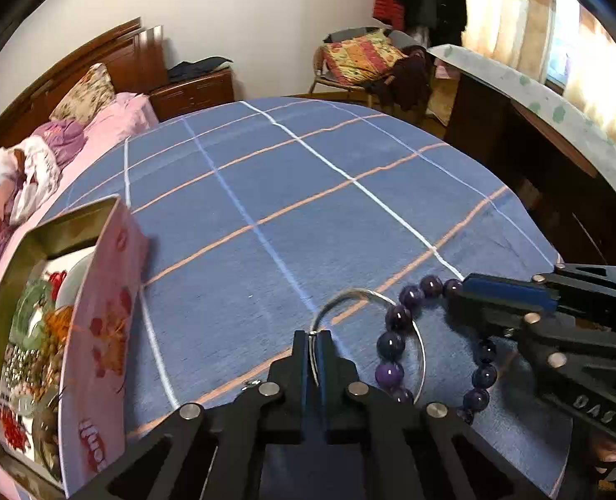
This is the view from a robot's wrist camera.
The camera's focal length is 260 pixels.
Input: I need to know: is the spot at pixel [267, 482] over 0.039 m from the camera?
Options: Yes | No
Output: Yes
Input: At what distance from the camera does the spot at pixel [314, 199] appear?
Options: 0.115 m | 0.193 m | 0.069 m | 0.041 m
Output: 0.193 m
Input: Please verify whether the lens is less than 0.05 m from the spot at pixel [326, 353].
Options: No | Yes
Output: No
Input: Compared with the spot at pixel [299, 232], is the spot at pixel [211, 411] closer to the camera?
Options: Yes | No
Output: Yes
